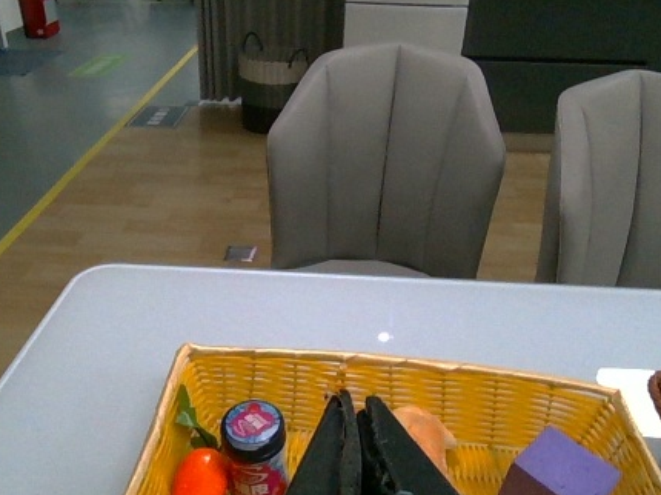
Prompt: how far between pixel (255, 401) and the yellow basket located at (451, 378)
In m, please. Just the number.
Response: 0.176

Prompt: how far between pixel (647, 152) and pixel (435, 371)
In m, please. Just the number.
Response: 0.674

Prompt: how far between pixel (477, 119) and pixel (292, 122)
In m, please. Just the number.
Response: 0.296

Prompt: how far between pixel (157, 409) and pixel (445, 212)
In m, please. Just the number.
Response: 0.703

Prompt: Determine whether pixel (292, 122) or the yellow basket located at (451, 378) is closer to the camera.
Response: yellow basket located at (451, 378)

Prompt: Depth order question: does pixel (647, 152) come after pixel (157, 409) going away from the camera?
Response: Yes

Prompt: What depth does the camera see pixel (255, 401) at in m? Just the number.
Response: 0.445

